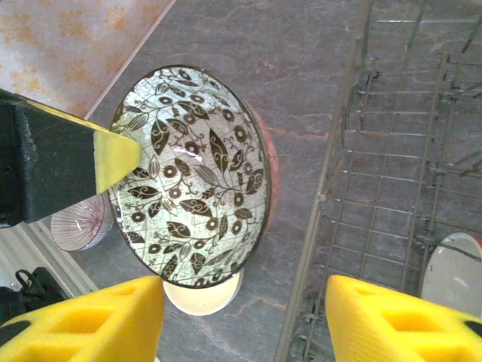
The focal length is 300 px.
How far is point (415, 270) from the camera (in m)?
0.363
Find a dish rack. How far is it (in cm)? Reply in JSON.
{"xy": [399, 188], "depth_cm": 39.5}
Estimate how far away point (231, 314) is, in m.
0.418
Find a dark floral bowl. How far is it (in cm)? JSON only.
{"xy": [191, 209], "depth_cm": 20.3}
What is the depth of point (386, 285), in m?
0.369
